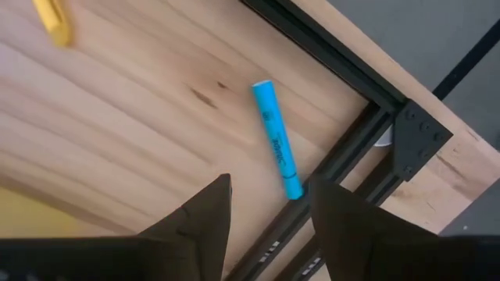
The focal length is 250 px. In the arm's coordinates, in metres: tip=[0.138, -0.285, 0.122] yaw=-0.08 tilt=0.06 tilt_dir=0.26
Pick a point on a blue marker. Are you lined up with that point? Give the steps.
Blue marker: pixel (264, 94)
Spot straight below the gripper: (250, 115)
Offset right in the picture ≈ 0.010 m
Offset up in the picture ≈ 0.021 m
Picture right, in the arm's axes = (cos(yaw), sin(yaw)) = (cos(-0.08), sin(-0.08)) = (0.997, -0.080)
Picture up, in the arm's axes = (-sin(yaw), cos(yaw)) = (0.080, 0.997)
Move = offset right × picture right + offset up × picture up = 0.010 × (0.997, -0.080) + 0.021 × (0.080, 0.997) = (0.012, 0.020) m
Target = tip + move = (0.138, -0.285) + (0.012, 0.020) = (0.150, -0.265) m
Distance to move = √(0.012² + 0.020²) = 0.023 m
Lined up (within 0.02 m)? 0.023 ≥ 0.02, so no
